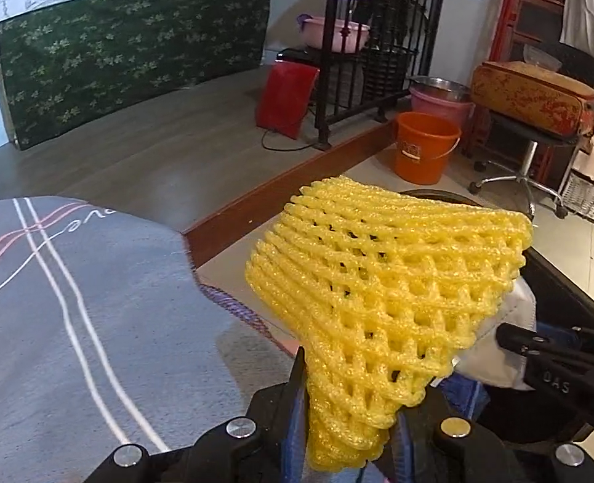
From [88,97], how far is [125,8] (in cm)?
54.5

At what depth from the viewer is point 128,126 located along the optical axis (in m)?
1.777

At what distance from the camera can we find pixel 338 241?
0.383 feet

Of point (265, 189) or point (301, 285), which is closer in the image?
point (301, 285)

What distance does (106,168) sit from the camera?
143.0cm

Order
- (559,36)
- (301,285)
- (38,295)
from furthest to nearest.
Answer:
(559,36) → (38,295) → (301,285)

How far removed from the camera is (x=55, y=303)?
0.217 m

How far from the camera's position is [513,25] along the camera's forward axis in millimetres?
1416

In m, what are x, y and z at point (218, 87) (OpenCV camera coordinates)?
(-0.527, -0.985, 2.263)

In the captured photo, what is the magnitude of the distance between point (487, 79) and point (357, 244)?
60.55 inches

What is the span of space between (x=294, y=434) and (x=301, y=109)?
159.7cm

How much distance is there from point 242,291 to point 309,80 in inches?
36.16

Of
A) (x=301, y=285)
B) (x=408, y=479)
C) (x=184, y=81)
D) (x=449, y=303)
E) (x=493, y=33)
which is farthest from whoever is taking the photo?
(x=184, y=81)

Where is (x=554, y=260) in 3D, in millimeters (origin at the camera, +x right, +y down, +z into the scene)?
(985, 62, 1217)

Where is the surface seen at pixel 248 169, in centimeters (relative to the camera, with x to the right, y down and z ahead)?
(-18.3, -27.0, 139.8)

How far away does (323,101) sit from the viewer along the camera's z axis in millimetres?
1411

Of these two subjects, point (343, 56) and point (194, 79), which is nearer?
point (343, 56)

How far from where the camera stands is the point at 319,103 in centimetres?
141.2

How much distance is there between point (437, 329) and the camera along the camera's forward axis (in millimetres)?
85

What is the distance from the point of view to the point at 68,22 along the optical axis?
150.8cm

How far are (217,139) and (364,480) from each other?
1618 mm

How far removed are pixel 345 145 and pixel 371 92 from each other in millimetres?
406

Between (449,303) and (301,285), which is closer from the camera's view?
(449,303)
